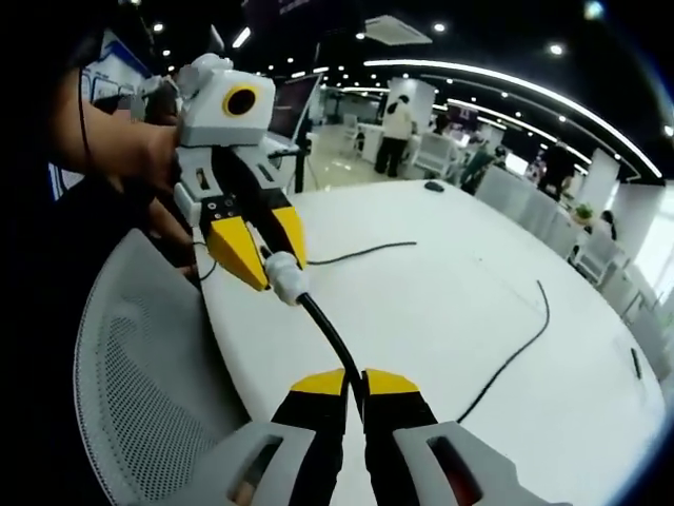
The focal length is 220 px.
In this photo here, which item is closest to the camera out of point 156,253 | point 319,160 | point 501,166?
point 156,253

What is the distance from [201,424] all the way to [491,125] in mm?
6524

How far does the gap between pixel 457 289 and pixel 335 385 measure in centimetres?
40.5

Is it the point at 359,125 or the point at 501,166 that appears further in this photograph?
the point at 359,125

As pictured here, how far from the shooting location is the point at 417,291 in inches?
15.65

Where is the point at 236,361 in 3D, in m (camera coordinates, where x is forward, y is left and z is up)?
(0.246, 0.145, -0.130)

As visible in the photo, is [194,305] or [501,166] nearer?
[194,305]

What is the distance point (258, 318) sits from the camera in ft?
1.003

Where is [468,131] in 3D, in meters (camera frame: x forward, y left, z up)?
(2.599, -1.843, 1.985)

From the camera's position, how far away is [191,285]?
31.8cm

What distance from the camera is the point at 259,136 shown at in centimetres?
16.3

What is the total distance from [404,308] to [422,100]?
5873mm

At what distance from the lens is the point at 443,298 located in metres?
0.390

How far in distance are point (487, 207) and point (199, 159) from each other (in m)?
1.144

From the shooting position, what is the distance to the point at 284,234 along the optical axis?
14.4cm

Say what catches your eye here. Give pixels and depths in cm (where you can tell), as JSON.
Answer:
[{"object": "gland", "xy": [282, 276], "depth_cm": 11.8}, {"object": "cable", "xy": [328, 332]}]

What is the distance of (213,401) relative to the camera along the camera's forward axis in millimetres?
195

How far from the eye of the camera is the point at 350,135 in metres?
3.896
